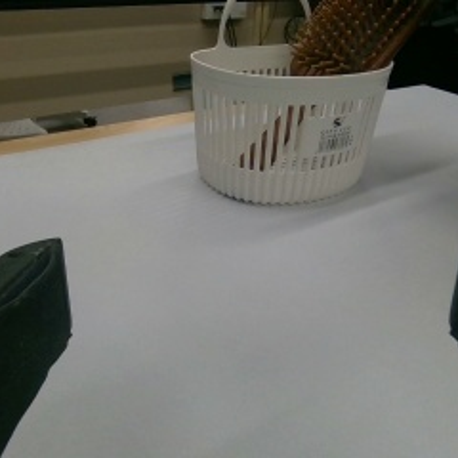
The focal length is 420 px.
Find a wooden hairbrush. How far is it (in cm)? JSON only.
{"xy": [355, 33], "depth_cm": 33.4}
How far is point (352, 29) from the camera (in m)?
0.34
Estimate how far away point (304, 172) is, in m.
0.31
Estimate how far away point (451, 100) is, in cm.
59.1
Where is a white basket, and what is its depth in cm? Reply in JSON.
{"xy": [298, 119], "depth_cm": 28.6}
